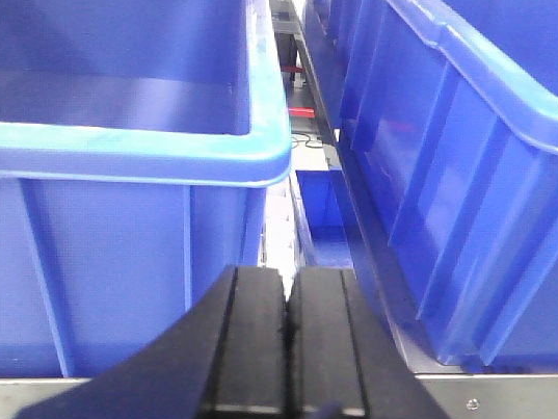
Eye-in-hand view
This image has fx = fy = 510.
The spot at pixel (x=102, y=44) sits 60 centimeters from the camera.
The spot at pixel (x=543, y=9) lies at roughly 52 centimeters from the camera.
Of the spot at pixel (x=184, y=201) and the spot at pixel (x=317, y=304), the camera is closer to the spot at pixel (x=317, y=304).
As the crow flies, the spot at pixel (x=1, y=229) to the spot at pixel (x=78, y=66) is 43 centimeters.
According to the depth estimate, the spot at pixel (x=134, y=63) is 62 centimeters from the camera.
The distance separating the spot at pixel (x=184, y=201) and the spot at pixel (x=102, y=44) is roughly 45 centimeters.
